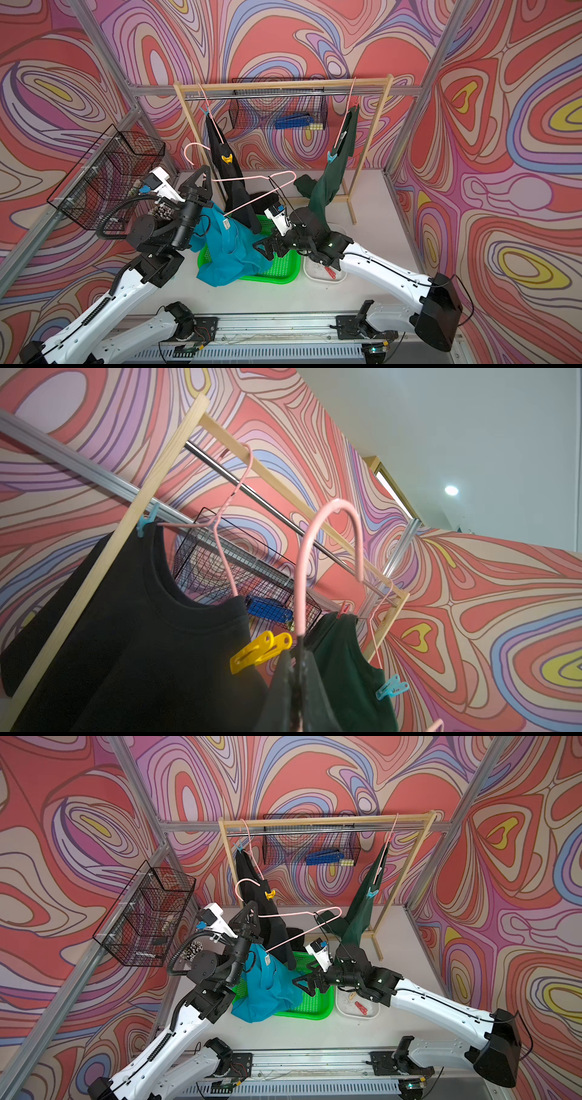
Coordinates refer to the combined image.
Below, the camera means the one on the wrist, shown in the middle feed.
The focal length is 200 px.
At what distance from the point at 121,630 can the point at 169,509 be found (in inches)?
11.49

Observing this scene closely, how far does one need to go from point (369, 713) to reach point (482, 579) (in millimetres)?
608

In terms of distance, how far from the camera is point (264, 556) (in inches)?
25.69

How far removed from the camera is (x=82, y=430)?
1.287 ft

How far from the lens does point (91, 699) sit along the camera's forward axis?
0.216 metres

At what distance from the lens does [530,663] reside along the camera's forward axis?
520 millimetres

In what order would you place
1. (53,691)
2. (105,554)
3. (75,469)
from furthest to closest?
(75,469), (53,691), (105,554)

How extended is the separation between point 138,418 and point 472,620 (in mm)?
1031

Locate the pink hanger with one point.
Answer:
[299, 595]

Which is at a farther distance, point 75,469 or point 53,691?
point 75,469

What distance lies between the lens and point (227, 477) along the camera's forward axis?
0.250 meters

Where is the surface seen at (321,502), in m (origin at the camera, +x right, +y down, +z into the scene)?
(0.103, -0.147, 0.711)

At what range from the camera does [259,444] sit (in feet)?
1.856

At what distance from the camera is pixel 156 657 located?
205 mm

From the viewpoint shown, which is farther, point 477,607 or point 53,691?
point 477,607

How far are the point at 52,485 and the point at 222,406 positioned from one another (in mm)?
378

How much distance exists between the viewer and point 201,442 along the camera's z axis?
49.7cm

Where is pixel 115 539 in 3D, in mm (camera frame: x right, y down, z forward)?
(-177, -6, 204)
